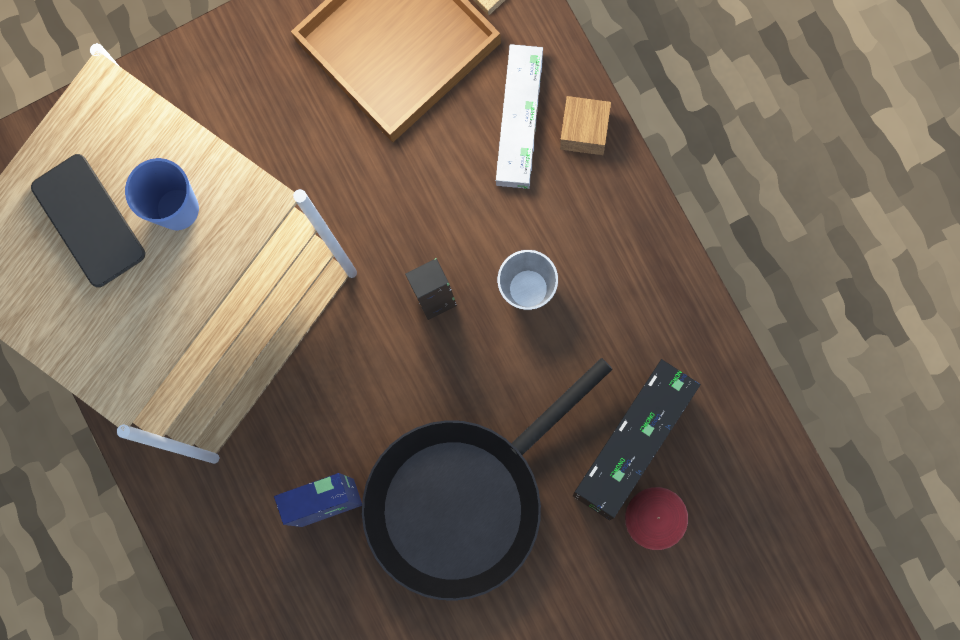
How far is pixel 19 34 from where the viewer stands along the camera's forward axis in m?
3.281

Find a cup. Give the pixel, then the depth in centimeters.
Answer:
(527,279), 240.9 centimeters

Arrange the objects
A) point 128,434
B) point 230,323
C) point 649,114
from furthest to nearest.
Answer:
point 649,114 → point 230,323 → point 128,434

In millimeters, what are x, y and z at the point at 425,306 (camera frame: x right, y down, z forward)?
(-72, -18, 2293)

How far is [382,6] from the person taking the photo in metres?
2.470

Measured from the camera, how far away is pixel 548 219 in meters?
2.423

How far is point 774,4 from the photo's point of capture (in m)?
3.235

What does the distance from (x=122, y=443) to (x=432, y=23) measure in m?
0.730

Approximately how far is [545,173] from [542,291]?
16.7 cm

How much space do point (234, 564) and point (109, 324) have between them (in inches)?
23.02

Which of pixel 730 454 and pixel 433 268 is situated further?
pixel 730 454

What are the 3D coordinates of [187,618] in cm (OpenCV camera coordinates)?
(-39.7, 40.6, 236.7)

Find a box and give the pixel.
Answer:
(636, 440)

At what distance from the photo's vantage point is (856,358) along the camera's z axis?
3141 millimetres

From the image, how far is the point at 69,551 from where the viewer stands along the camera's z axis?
3146 mm

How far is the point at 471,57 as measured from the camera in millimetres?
2410

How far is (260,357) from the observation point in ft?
7.878

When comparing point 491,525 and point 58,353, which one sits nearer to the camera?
point 58,353

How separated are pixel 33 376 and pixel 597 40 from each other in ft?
3.970
